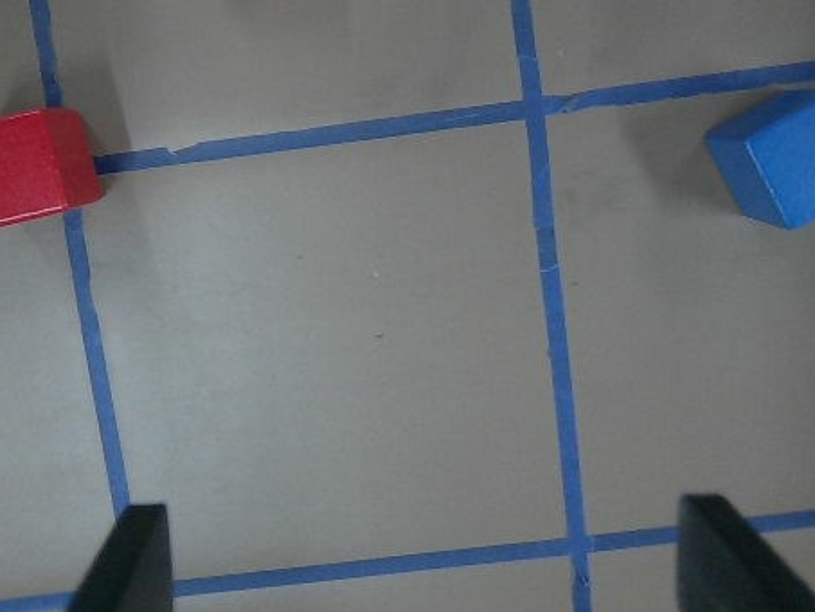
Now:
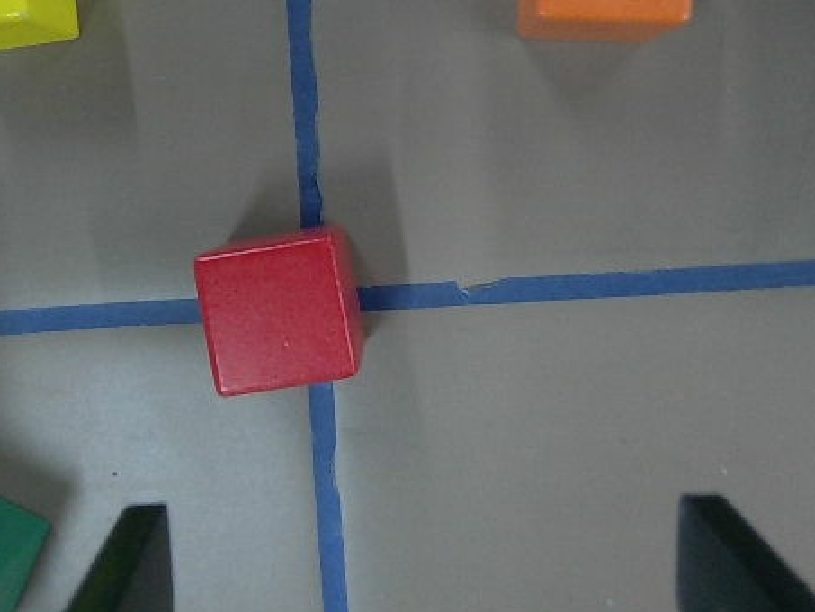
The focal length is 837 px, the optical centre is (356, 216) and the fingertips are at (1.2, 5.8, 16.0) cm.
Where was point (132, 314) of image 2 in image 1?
out of view
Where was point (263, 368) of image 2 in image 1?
[2, 208]
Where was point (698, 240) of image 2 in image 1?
[341, 103]
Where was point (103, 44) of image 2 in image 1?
out of view
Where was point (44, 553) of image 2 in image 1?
out of view
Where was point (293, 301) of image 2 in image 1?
[18, 158]
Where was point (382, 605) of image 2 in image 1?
[136, 390]
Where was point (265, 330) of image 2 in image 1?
[1, 181]
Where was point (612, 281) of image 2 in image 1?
[280, 139]
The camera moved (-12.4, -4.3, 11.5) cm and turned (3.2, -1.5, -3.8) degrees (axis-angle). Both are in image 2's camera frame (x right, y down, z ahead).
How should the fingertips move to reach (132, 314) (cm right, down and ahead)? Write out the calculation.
Match in image 1: out of view, so can't triangulate
Estimated depth ~ 33.2 cm
Right of the camera = (x - centre x) * depth / focal length = (132 - 356) * 33.2 / 837 = -8.9 cm
Down from the camera = (y - centre y) * depth / focal length = (314 - 216) * 33.2 / 837 = 3.9 cm
From the fingertips = (right, down, depth) - fingertips = (-8.9, 3.9, 33.2) - (1.2, 5.8, 16.0) = (-10.1, -1.9, 17.2) cm
Is that point where the fingertips would close? no
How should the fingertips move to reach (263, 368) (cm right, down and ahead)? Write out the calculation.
Match in image 1: (2, 208)
Lens distortion: small
Without the rotation = (2, 208) rotated by (-3.2, 1.5, 3.8) degrees = (27, 232)
Shift in x = 27 - 263 = -236 px
Pixels from centre = 27 - 356 = -329 px
Depth = (focal length * move right - pixels from centre * move ahead) / shift = (837 * (-12.4) - (-329) * 11.5) / (-236) = (-10378.8 - (-3783.5)) / (-236) = -6595.3 / (-236) = 27.9 cm
Right of the camera = (x - centre x) * depth / focal length = (263 - 356) * 27.9 / 837 = -3.1 cm
Down from the camera = (y - centre y) * depth / focal length = (368 - 216) * 27.9 / 837 = 5.1 cm
From the fingertips = (right, down, depth) - fingertips = (-3.1, 5.1, 27.9) - (1.2, 5.8, 16.0) = (-4.3, -0.7, 11.9) cm
Is that point where the fingertips would close? no
